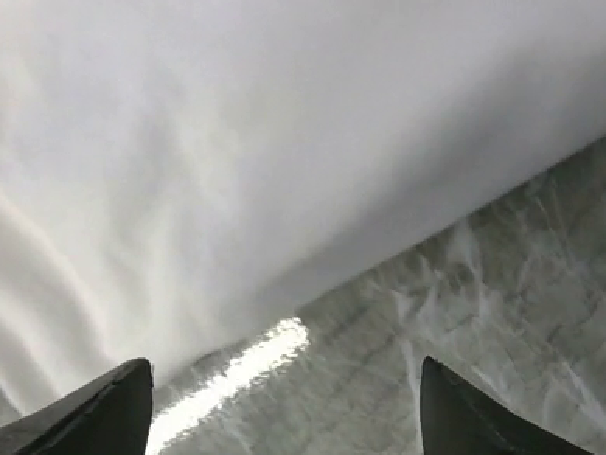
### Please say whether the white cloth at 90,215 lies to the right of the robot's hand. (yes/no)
No.

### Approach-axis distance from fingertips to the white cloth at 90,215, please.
5.8 centimetres ahead.

